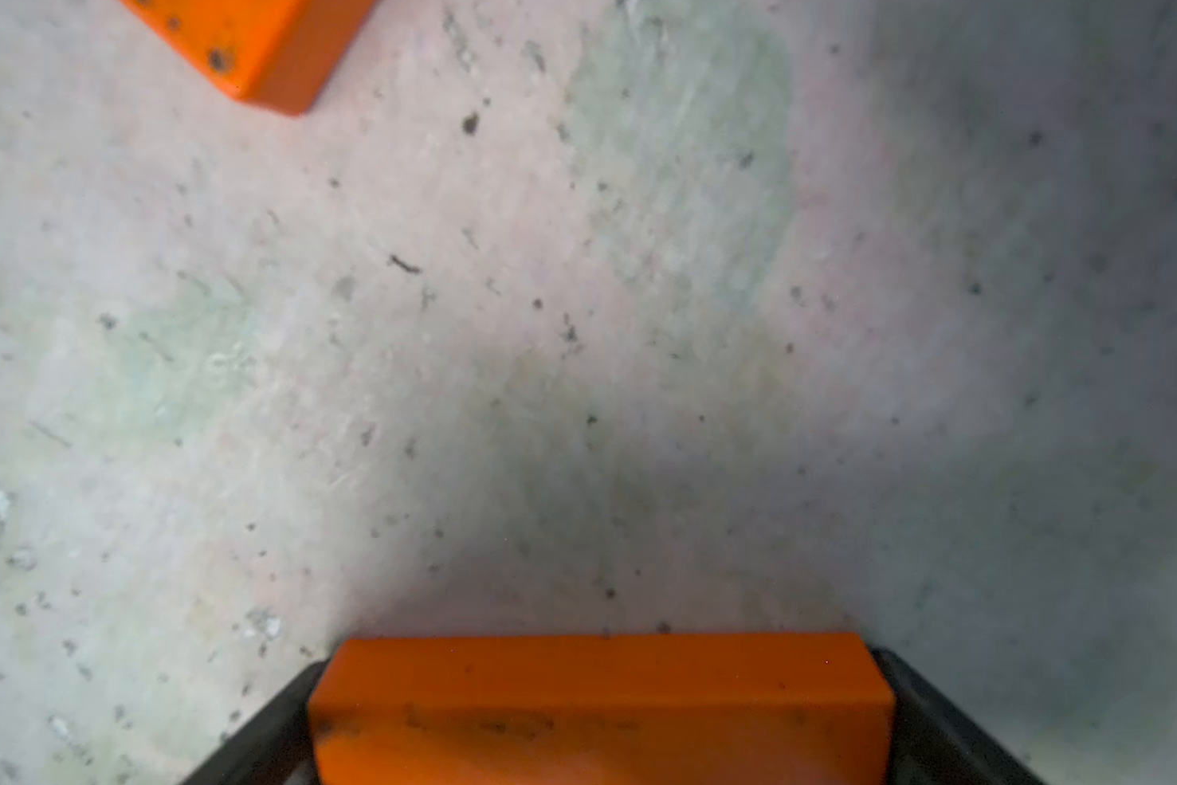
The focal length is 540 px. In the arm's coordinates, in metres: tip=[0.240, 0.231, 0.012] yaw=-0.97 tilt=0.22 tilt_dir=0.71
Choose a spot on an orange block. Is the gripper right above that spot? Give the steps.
Orange block: pixel (640, 733)
Where the gripper would land: (590, 677)
Gap right in the picture ≈ 0.007 m
Gap up in the picture ≈ 0.007 m (measured parallel to the ground, though from here the point appears below the landing spot)
Picture right, in the arm's axes = (cos(yaw), sin(yaw)) = (cos(-0.97), sin(-0.97)) = (0.565, -0.825)
Picture up, in the arm's axes = (-sin(yaw), cos(yaw)) = (0.825, 0.565)
Move = gap right · picture right + gap up · picture up = 0.007 · (0.565, -0.825) + 0.007 · (0.825, 0.565) = (0.010, -0.002) m
Goal = tip + move = (0.240, 0.231) + (0.010, -0.002) = (0.250, 0.229) m
Distance to move = √(0.010² + (-0.002)²) = 0.010 m
Lined up (within 0.02 m)? 0.010 < 0.02, so yes
